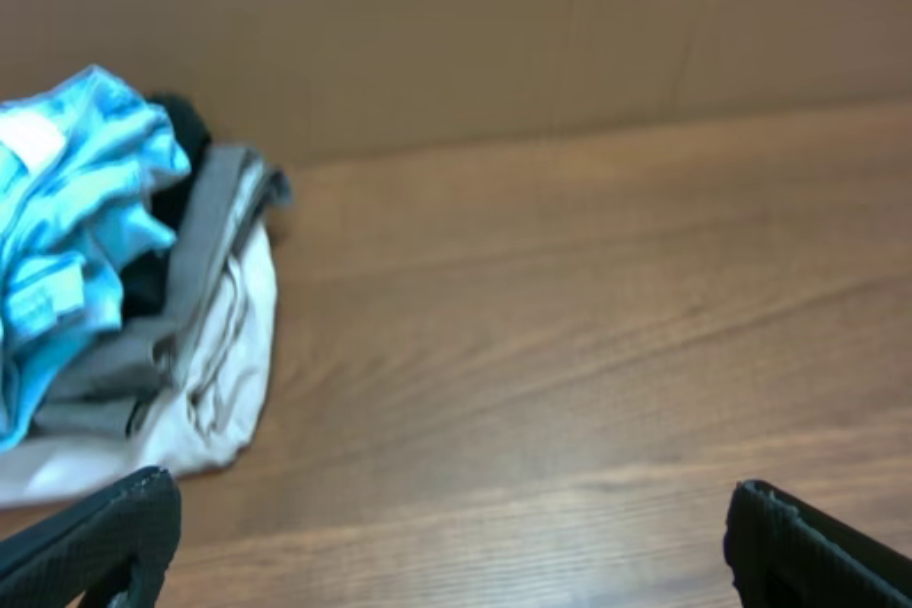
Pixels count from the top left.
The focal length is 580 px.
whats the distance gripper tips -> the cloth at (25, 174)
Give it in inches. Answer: Around 12.3 in
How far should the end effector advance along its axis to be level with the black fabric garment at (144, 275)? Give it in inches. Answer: Around 9.7 in
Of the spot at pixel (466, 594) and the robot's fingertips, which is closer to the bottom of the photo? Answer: The spot at pixel (466, 594)
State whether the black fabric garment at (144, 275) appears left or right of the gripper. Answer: Left
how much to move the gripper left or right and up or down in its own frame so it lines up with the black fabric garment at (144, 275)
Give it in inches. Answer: 7.4 in to the left; 2.7 in down
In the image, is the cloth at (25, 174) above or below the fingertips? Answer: Above
